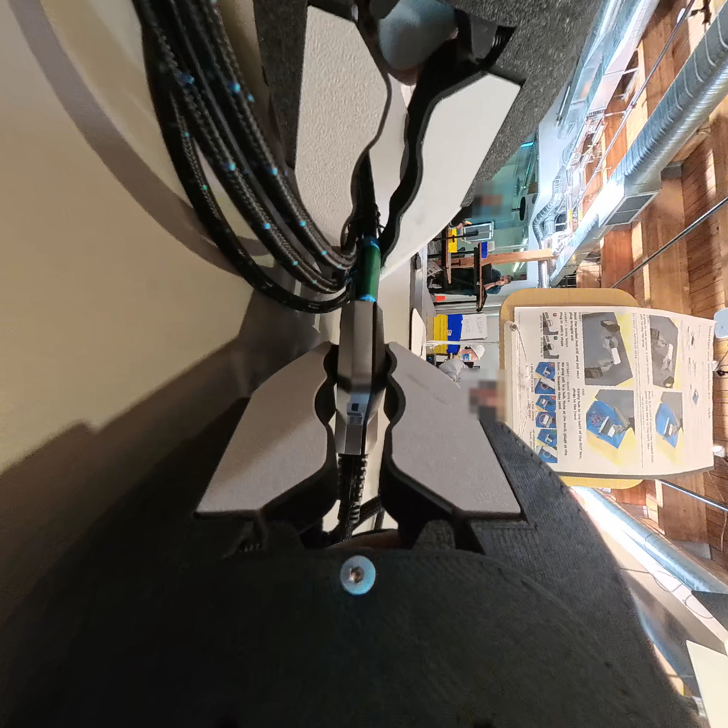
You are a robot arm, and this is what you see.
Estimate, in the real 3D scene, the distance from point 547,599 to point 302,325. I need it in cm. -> 14.8cm
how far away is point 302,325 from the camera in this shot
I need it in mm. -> 169mm
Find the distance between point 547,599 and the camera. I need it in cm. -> 4.7cm
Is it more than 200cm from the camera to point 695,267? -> yep
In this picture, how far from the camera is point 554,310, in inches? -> 21.1in
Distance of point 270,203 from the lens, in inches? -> 3.5in
